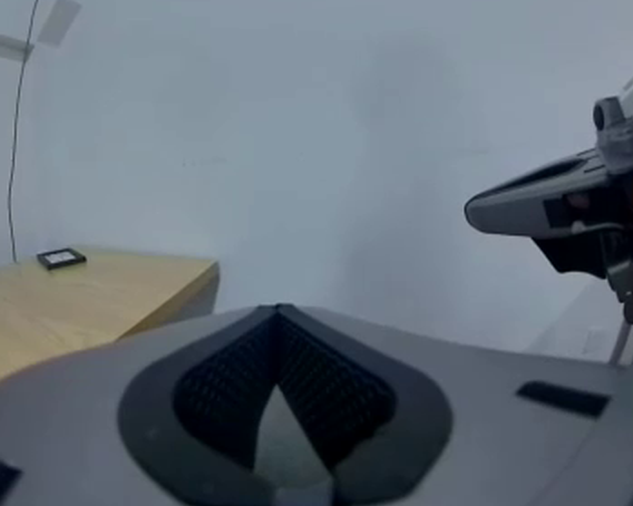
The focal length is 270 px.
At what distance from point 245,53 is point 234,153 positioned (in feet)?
0.87

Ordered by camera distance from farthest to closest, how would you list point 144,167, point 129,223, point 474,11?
point 129,223, point 144,167, point 474,11

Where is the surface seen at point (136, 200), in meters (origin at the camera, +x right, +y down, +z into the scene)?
(-0.534, -0.133, 0.696)

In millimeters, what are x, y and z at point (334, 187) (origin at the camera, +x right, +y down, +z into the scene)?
(46, -153, 640)

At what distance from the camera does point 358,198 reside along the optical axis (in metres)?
0.64

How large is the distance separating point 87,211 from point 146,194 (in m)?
0.27

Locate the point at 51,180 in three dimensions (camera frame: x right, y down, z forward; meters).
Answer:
(-0.958, -0.201, 0.691)

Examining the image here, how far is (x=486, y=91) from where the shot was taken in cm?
53.1

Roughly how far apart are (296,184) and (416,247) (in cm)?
32.9

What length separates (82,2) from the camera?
46.4 centimetres

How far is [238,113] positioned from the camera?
59.5 centimetres

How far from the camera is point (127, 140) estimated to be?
637 millimetres

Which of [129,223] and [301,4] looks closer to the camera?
[301,4]

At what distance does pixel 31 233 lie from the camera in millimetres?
701

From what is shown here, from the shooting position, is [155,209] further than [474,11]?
Yes

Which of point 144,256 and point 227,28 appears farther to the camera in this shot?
point 144,256

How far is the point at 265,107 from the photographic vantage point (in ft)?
1.92

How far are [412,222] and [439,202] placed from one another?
7.9 centimetres

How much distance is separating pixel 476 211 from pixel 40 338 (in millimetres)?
559

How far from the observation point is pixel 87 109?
607 mm

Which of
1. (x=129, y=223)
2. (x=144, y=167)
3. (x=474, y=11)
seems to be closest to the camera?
(x=474, y=11)

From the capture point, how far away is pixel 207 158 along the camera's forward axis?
641 millimetres

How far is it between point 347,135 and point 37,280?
833mm
